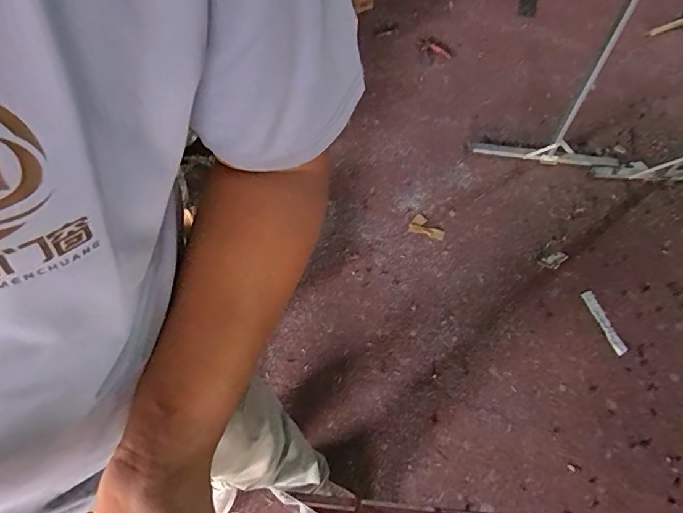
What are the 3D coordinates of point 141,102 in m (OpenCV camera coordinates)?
(-0.080, -0.062, 0.179)

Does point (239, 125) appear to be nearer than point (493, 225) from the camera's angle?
Yes

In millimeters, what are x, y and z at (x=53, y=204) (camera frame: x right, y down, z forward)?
(-105, -19, 165)

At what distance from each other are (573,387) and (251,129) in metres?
1.395

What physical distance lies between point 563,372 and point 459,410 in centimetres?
36.4

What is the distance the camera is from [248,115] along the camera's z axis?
0.838 ft

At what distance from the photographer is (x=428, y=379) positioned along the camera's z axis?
1.337 m

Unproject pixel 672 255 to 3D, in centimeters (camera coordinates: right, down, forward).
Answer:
(122.9, -0.5, 160.4)

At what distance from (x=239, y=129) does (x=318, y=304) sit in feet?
4.046

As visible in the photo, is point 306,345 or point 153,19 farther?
point 306,345

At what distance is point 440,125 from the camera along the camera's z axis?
1.915m

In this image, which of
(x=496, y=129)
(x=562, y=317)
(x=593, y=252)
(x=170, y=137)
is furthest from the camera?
(x=496, y=129)

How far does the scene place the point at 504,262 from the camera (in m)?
1.603

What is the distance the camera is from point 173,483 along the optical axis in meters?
0.277

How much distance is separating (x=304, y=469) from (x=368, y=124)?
1.439 m

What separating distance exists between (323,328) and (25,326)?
49.25 inches

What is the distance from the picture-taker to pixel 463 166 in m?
1.745

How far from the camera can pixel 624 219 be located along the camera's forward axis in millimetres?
1720

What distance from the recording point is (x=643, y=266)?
1.613 meters

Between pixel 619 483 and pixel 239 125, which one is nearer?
pixel 239 125

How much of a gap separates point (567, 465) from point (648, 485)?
0.715 feet

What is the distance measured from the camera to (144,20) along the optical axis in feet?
0.527

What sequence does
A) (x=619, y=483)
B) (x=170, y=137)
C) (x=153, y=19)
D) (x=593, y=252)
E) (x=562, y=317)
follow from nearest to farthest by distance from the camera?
(x=153, y=19)
(x=170, y=137)
(x=619, y=483)
(x=562, y=317)
(x=593, y=252)
